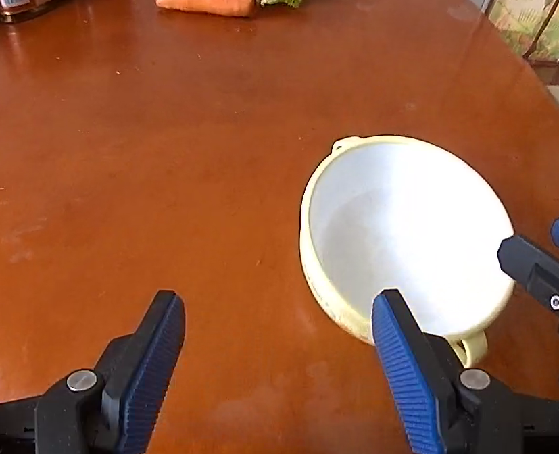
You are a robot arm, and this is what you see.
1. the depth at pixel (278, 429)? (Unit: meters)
0.181 m.
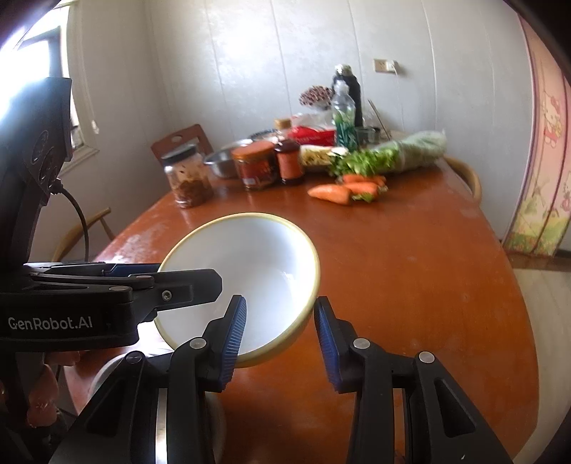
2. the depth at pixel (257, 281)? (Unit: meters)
0.167 m.
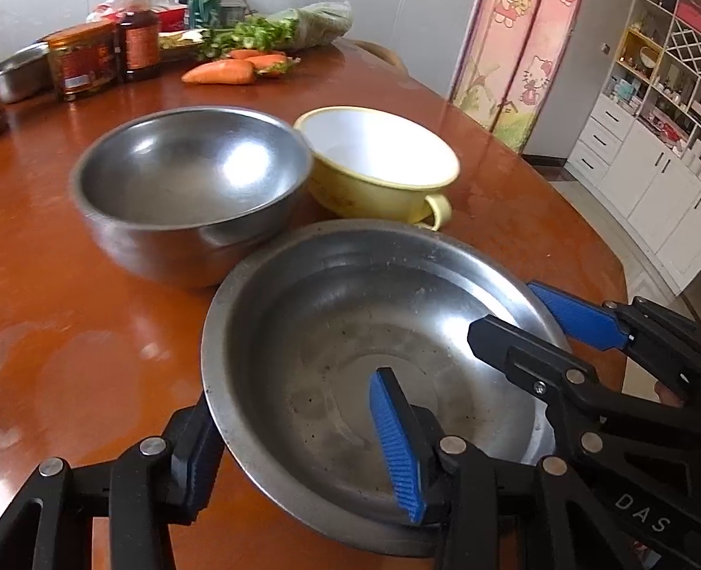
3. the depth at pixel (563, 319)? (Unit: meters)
0.151 m.
